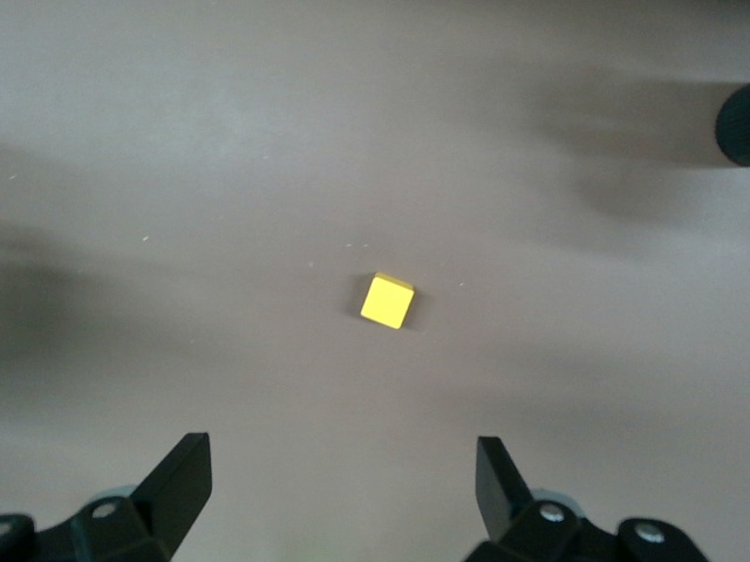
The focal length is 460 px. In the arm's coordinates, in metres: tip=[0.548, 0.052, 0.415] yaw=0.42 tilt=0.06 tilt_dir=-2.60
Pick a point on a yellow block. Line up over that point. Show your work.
Yellow block: pixel (389, 295)
Going straight down, the gripper lands at: (386, 292)
Offset right in the picture ≈ 0.004 m
Offset up in the picture ≈ -0.003 m
Picture right, in the arm's axes = (cos(yaw), sin(yaw)) = (cos(0.42), sin(0.42)) = (0.913, 0.408)
Picture up, in the arm's axes = (-sin(yaw), cos(yaw)) = (-0.408, 0.913)
Move = offset right · picture right + offset up · picture up = 0.004 · (0.913, 0.408) + (-0.003) · (-0.408, 0.913) = (0.005, -0.001) m
Target = tip + move = (0.548, 0.052) + (0.005, -0.001) = (0.553, 0.051) m
Length of the move = √(0.005² + (-0.001)²) = 0.005 m
Already lined up (within 0.02 m)? 0.005 < 0.02, so yes
